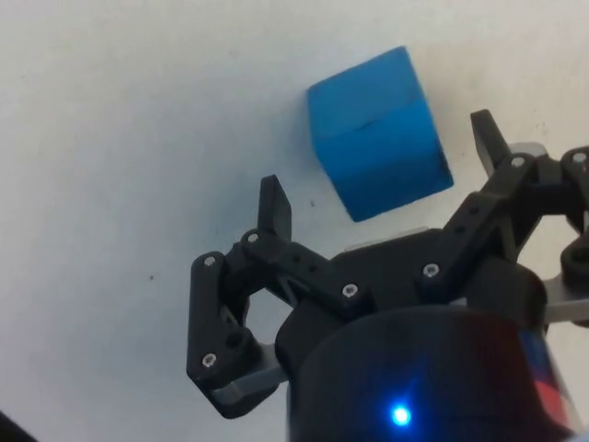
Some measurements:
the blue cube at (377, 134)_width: 0.048 metres
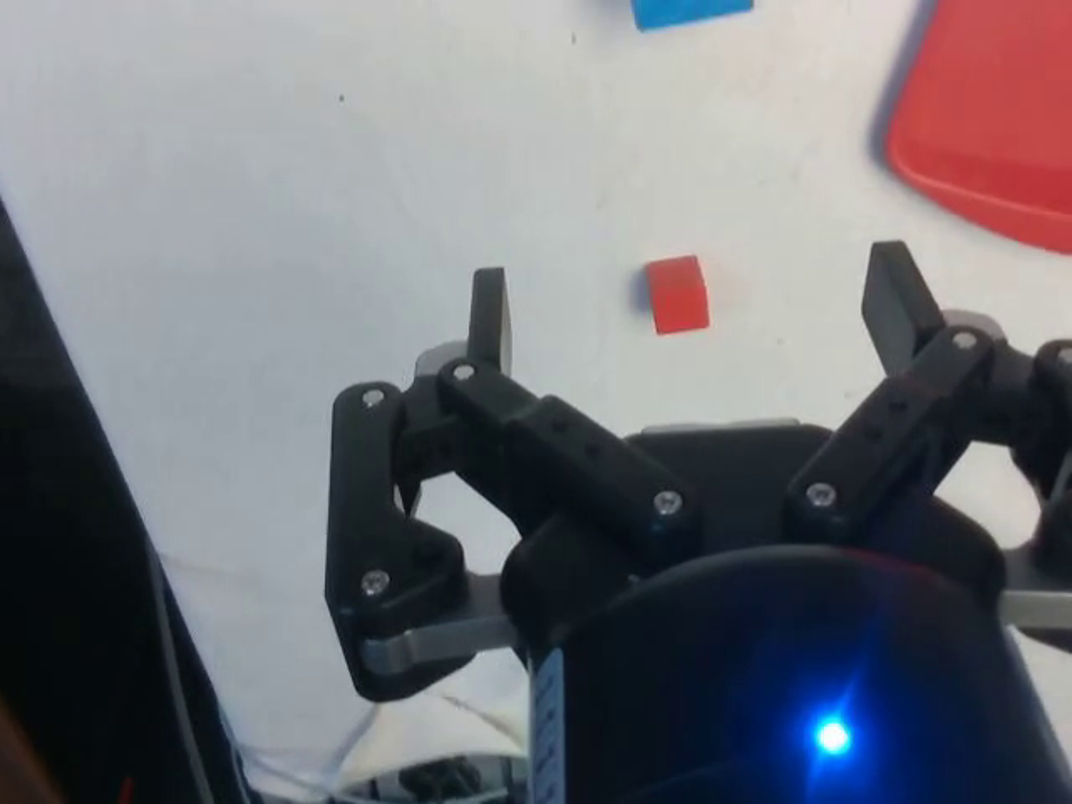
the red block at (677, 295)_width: 0.029 metres
